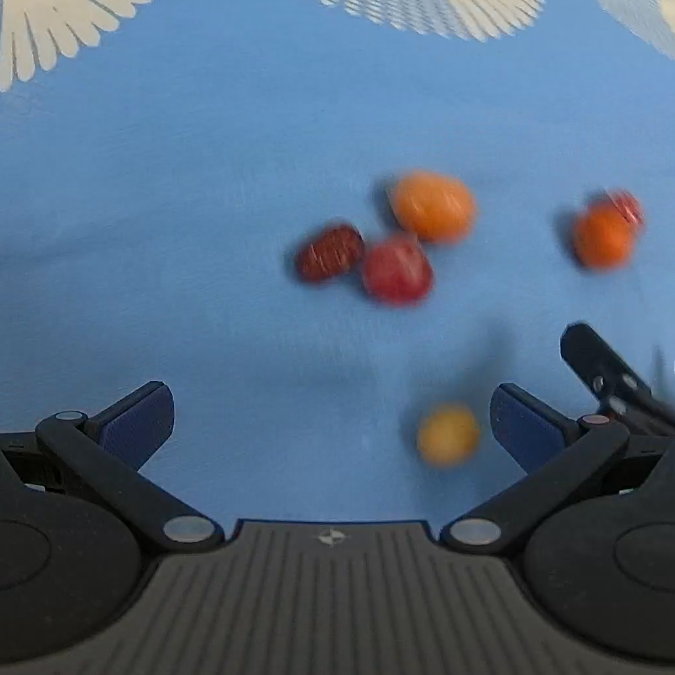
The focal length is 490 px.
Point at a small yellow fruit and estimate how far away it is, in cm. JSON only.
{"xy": [449, 433], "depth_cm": 19.2}
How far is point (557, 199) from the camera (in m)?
0.265
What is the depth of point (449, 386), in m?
0.216
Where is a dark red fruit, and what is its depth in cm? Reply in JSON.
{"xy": [333, 255], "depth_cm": 21.2}
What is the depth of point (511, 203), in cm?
25.7
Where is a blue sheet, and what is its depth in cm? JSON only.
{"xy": [81, 231], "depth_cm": 20.4}
